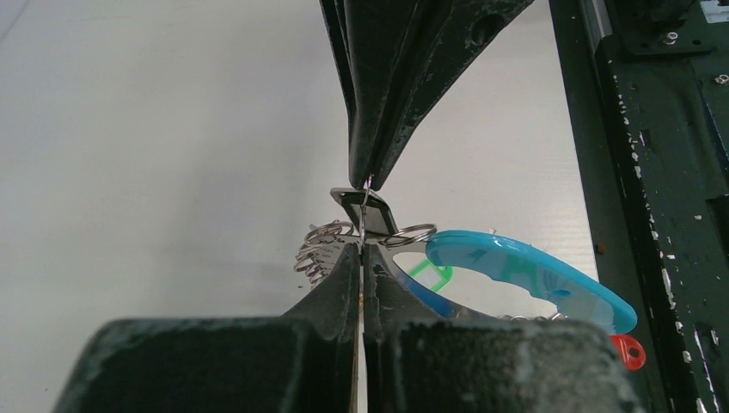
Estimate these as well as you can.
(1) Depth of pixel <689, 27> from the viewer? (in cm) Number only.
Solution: 32.6
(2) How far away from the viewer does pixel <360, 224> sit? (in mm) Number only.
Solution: 147
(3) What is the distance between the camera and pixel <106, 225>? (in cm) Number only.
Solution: 34.5
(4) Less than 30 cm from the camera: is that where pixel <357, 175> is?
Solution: yes
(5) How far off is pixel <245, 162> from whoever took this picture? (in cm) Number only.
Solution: 35.1
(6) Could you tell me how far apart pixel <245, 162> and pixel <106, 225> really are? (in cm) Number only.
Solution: 14.3
